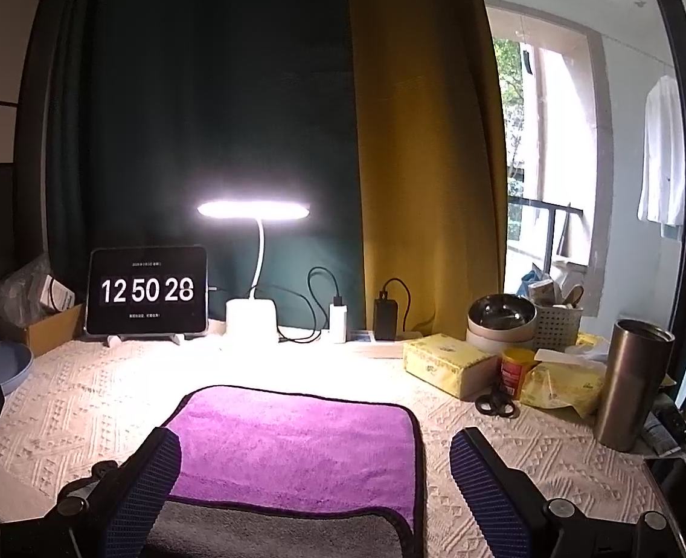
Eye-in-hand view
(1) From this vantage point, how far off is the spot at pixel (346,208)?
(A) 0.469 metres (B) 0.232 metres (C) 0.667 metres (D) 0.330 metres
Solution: C
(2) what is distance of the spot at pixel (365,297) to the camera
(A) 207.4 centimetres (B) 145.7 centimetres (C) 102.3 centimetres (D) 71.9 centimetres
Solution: D
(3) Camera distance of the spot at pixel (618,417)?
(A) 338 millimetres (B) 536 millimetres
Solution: A
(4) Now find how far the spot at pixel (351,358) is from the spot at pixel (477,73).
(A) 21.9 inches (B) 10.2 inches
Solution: A
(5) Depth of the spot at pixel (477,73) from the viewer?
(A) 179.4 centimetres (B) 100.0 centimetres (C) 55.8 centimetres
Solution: C
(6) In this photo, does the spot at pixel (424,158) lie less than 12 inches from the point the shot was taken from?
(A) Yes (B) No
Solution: B
